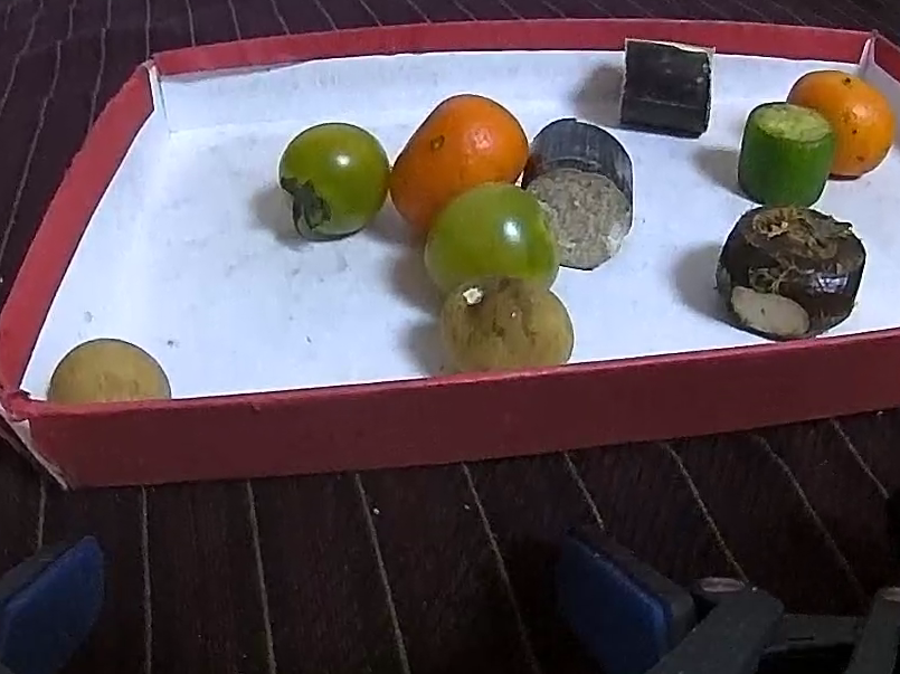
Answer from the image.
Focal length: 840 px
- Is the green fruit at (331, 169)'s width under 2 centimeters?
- no
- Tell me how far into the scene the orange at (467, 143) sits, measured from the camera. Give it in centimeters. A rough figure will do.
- 22 centimeters or so.
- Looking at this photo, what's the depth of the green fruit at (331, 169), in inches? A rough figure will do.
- Approximately 9 inches.
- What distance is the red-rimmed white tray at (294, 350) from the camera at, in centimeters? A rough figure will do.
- Estimated at 22 centimeters.
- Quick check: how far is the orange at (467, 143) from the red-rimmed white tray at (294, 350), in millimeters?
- Around 74 millimeters, point to point.
